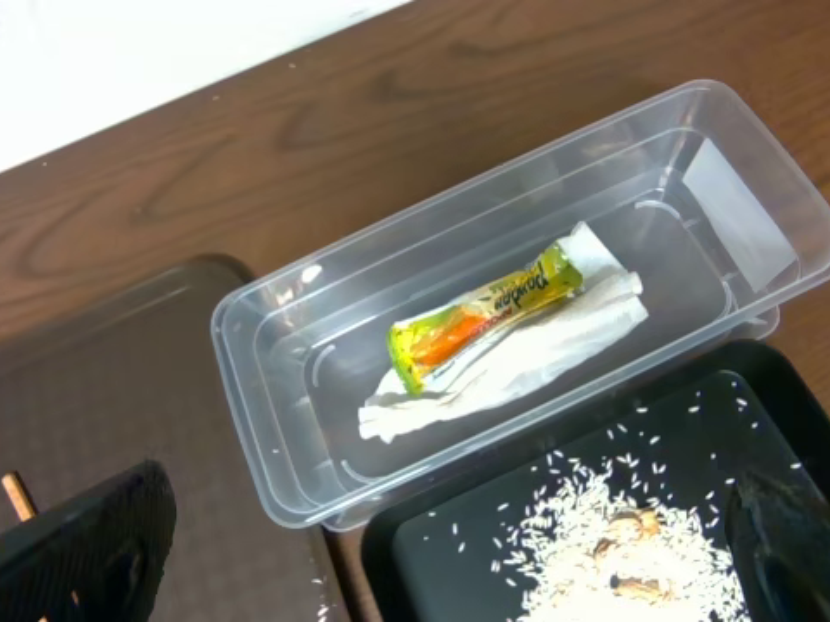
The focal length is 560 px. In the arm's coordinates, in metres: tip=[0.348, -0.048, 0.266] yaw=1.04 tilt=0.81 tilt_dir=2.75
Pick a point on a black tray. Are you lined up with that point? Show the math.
Black tray: pixel (419, 569)
Spot straight below the gripper: (508, 525)
Gap right in the image ≈ -0.056 m
Gap up in the image ≈ -0.026 m
Image right, in the arm's axes = (cos(yaw), sin(yaw)) = (cos(1.04), sin(1.04)) = (0.506, 0.862)
Image up, in the arm's axes = (-sin(yaw), cos(yaw)) = (-0.862, 0.506)
Move = gap right × image right + gap up × image up = -0.056 × (0.506, 0.862) + (-0.026) × (-0.862, 0.506) = (-0.006, -0.061) m
Goal = tip + move = (0.348, -0.048) + (-0.006, -0.061) = (0.342, -0.109) m
Length of the move = √((-0.006)² + (-0.061)²) = 0.061 m
Lined up (within 0.02 m)? 0.061 ≥ 0.02, so no
